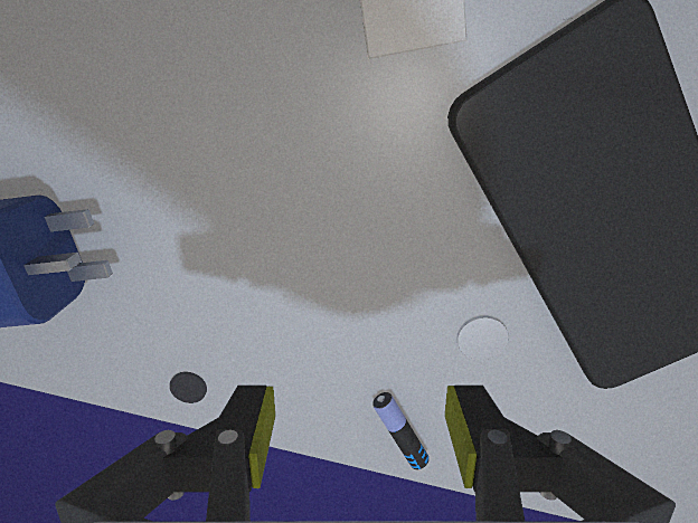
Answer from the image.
How far from the coin at column 482, row 338 is the charger at column 27, row 258?
a: 10 centimetres
b: 33 centimetres
c: 19 centimetres
=> c
If I'm looking through this camera, how far away is the phone at column 599, row 187?
a: 17 centimetres
b: 32 centimetres
c: 5 centimetres
d: 9 centimetres
=> a
Depth reading at the battery at column 401, row 430?
a: 37 centimetres
b: 13 centimetres
c: 22 centimetres
=> c
